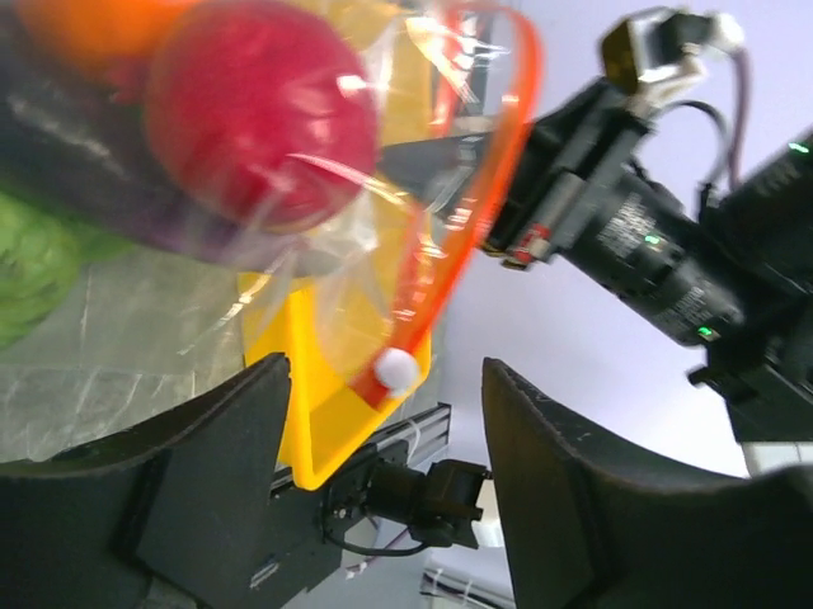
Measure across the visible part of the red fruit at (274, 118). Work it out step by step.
Real size: about 7.1 cm
Edges: (162, 44), (359, 175)
Apparent size = sqrt((359 - 162)^2 + (175 - 44)^2) = 237 px
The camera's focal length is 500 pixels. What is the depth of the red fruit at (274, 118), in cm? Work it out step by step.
Depth = focal length * real size / apparent size = 500 * 7.1 / 237 = 15.0 cm
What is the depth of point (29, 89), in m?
0.157
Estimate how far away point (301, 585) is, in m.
0.491
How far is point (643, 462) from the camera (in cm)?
7.4
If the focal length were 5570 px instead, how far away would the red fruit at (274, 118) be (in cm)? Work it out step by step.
Depth = focal length * real size / apparent size = 5570 * 7.1 / 237 = 166.9 cm
